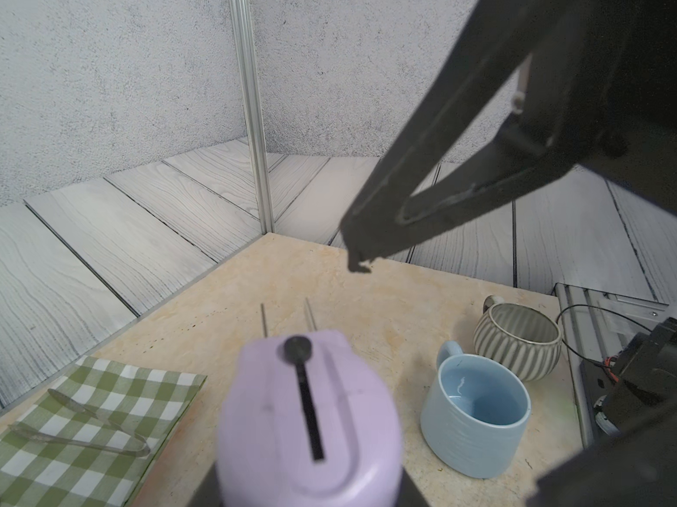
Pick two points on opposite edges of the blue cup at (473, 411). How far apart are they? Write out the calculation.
True span: about 12.2 cm
Endpoints: (451, 467), (493, 361)
Span in pixels = sqrt((493 - 451)^2 + (467 - 361)^2) = 114 px
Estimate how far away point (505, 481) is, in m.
0.316
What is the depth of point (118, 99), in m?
0.500
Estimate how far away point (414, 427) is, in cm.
36.8
